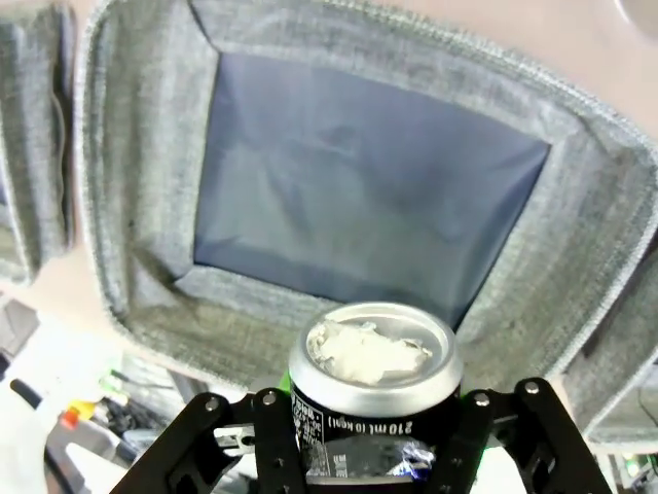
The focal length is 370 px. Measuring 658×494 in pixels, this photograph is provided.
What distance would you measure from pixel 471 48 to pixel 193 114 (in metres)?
0.167

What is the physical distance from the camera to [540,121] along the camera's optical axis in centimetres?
18.4

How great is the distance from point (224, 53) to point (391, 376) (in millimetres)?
193

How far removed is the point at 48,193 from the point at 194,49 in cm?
16.2

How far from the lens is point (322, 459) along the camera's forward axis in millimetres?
100

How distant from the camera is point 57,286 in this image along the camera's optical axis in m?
0.332

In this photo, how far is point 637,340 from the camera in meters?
0.184

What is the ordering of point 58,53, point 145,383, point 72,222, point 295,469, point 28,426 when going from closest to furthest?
point 295,469
point 58,53
point 72,222
point 28,426
point 145,383

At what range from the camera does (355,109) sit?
204 mm

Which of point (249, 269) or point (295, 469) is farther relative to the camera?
point (249, 269)

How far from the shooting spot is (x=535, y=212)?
0.699 ft

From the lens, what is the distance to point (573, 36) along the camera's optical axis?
16.1 centimetres

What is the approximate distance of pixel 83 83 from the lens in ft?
0.454

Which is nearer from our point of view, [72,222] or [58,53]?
[58,53]

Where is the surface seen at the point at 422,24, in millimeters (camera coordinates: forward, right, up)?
(113, 33, 81)

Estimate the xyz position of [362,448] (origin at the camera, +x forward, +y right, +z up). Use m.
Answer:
(0.097, 0.010, -0.054)

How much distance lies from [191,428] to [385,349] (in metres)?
0.064

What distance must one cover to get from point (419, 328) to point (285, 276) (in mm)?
160

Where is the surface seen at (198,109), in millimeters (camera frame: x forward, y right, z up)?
(212, -79, 89)

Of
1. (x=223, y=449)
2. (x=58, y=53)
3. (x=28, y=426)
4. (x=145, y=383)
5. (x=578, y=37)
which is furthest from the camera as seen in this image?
(x=145, y=383)

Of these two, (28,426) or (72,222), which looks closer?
(72,222)

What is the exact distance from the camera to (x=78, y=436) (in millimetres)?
770
